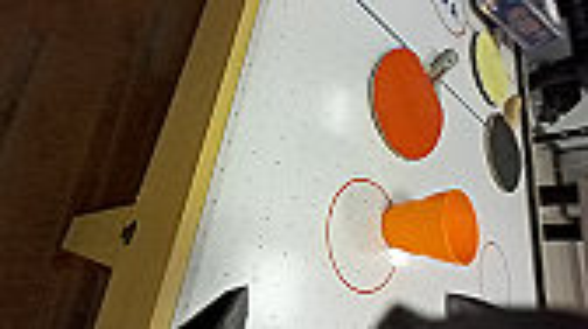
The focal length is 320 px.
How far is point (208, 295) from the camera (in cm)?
23.6
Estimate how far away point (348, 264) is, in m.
0.333
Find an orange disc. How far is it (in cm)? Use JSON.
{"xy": [404, 99], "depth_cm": 43.8}
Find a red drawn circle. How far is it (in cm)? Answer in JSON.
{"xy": [358, 292], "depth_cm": 33.5}
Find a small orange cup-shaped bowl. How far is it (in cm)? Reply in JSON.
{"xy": [428, 225], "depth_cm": 31.9}
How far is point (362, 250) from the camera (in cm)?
35.0
